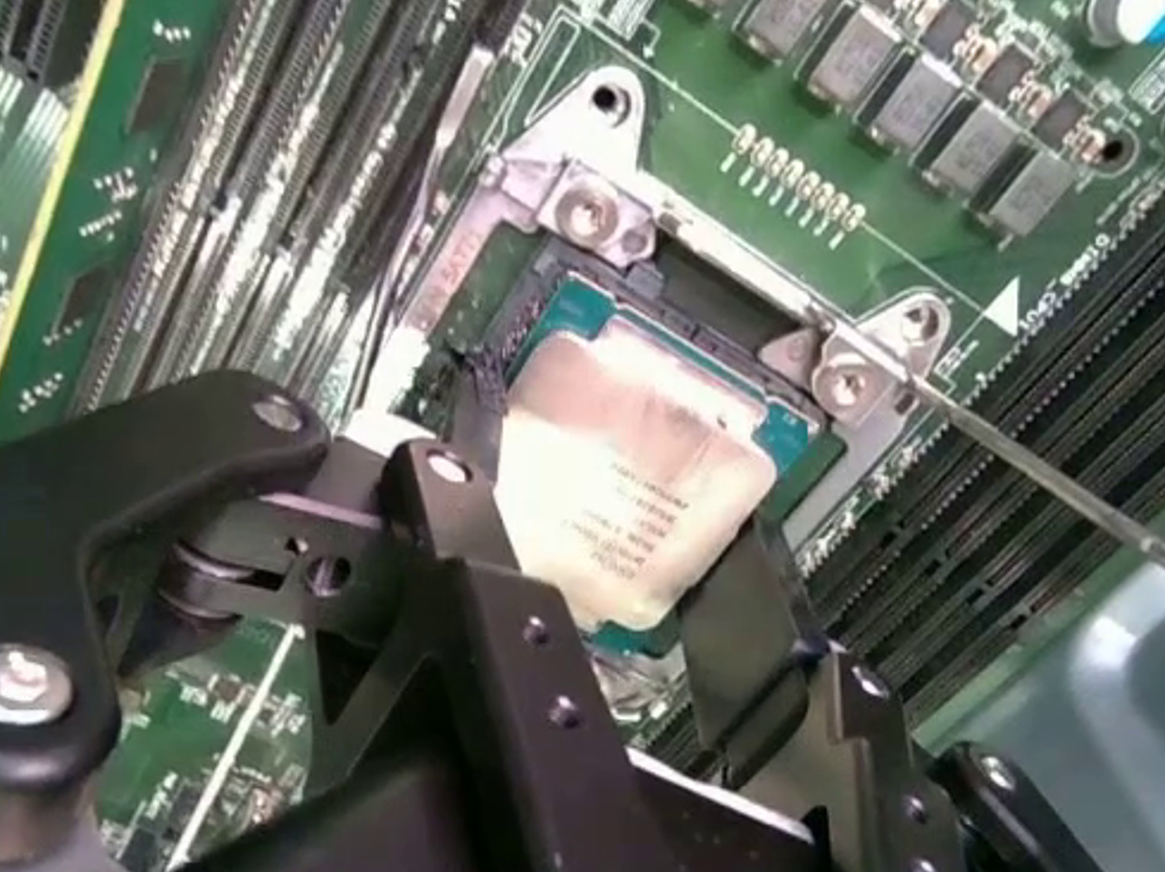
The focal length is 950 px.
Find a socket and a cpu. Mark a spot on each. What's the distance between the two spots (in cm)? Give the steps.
Socket: pixel (565, 213), depth ≈ 13.2 cm
Cpu: pixel (637, 475), depth ≈ 14.4 cm
Gap in the image plane ≈ 3.7 cm
Depth gap = 14.4 − 13.2 = 1.2 cm
Straight-line distance = √(gap in the image plane² + depth gap²) = √(3.7² + 1.2²) = 3.9 cm
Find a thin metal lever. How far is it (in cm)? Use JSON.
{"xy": [1066, 496], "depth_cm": 10.9}
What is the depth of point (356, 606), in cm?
11.1
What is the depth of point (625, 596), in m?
0.152
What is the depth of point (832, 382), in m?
0.141
